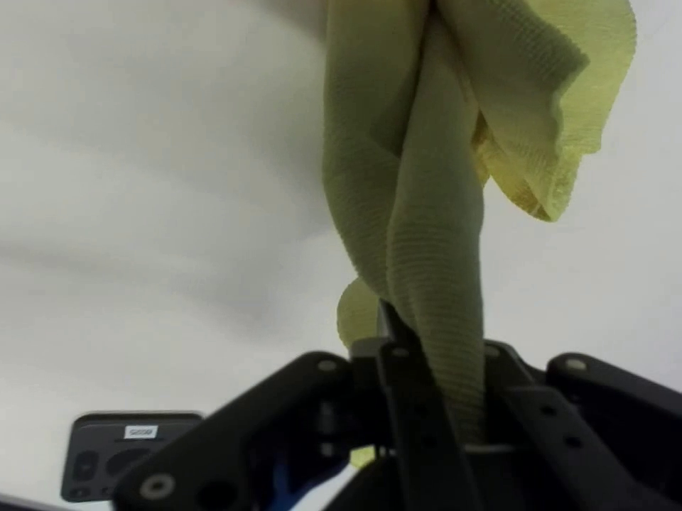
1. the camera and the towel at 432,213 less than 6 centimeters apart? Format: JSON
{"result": false}
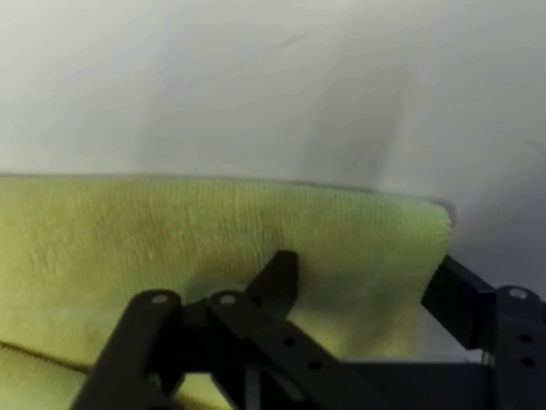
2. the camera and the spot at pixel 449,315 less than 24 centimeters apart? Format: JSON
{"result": true}
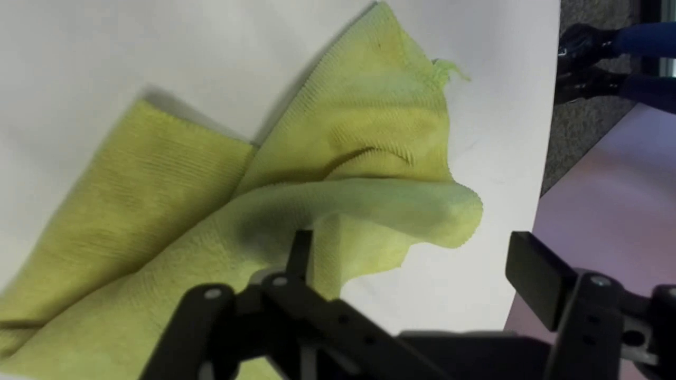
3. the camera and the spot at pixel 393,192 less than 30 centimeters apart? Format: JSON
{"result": true}
